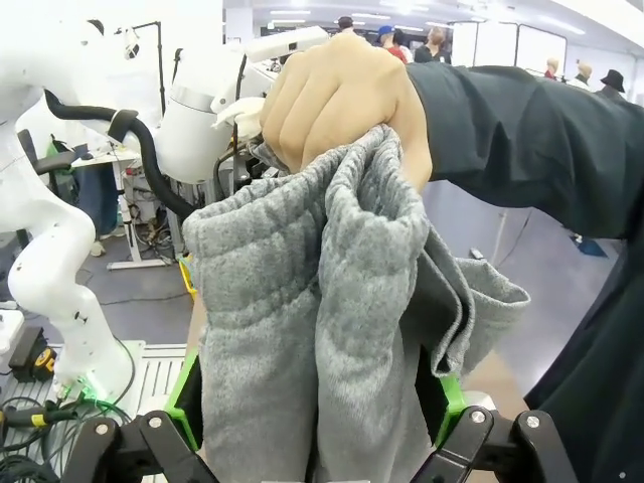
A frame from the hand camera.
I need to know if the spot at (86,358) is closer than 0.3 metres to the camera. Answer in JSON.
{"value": false}
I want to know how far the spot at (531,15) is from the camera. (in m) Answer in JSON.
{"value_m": 3.65}
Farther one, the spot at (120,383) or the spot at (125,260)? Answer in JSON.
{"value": "spot at (125,260)"}
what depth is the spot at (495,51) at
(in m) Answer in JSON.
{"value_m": 4.28}
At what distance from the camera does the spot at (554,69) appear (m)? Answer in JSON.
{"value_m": 3.13}
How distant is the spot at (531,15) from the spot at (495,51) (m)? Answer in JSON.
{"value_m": 0.82}
